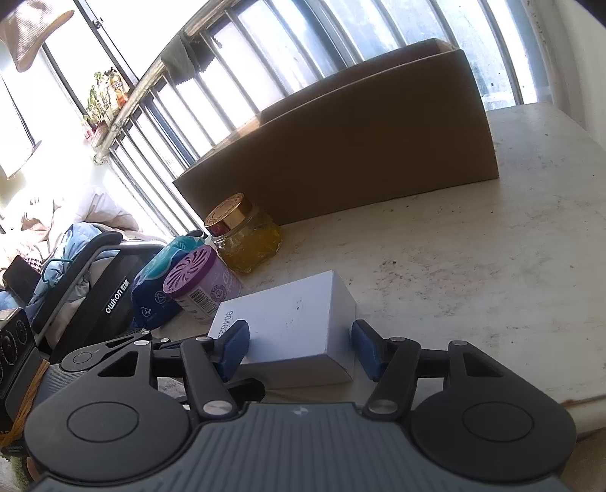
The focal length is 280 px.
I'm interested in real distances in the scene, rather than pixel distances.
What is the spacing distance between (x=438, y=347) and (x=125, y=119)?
1395mm

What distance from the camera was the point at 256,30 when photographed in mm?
593

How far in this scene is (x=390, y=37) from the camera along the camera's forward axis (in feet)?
1.588

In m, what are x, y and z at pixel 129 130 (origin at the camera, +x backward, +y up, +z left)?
(-1.061, 0.619, 0.819)

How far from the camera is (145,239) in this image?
0.759 metres

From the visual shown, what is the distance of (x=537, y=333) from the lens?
0.104 m

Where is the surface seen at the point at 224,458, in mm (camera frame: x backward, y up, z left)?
(-42, -37, 14)

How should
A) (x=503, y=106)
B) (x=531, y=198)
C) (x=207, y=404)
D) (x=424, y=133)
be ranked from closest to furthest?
(x=207, y=404) → (x=531, y=198) → (x=424, y=133) → (x=503, y=106)

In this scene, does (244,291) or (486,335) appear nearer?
(486,335)

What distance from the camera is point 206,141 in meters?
0.956

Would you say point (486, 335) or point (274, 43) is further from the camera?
point (274, 43)

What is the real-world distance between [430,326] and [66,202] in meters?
0.792

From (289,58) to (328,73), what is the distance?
0.396 ft

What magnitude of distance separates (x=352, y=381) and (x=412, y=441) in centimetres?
9.0

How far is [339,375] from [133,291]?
282 millimetres

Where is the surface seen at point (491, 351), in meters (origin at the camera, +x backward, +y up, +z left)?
(-0.116, -0.046, -0.096)

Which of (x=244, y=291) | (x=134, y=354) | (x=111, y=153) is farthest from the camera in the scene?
(x=111, y=153)

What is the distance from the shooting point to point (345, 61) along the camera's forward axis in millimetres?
620

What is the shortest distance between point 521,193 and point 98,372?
10.73 inches

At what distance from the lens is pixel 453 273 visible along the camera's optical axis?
164 mm

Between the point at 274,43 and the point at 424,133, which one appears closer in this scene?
the point at 424,133

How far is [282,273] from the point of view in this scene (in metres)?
0.268

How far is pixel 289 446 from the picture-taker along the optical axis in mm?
46
